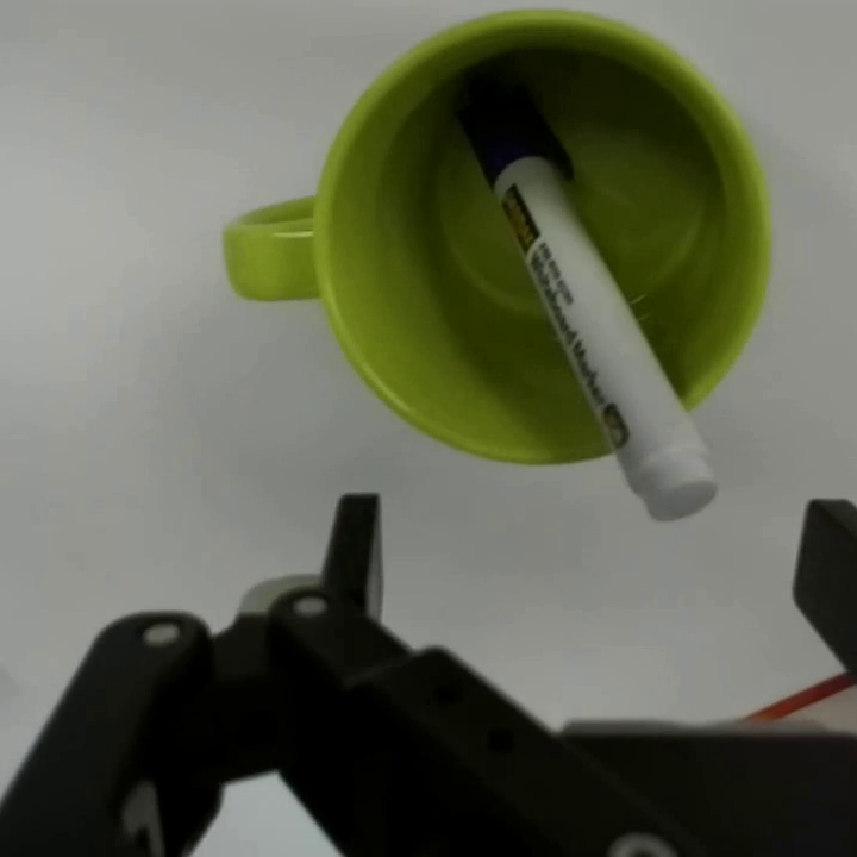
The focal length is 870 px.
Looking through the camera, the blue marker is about 17 cm away.
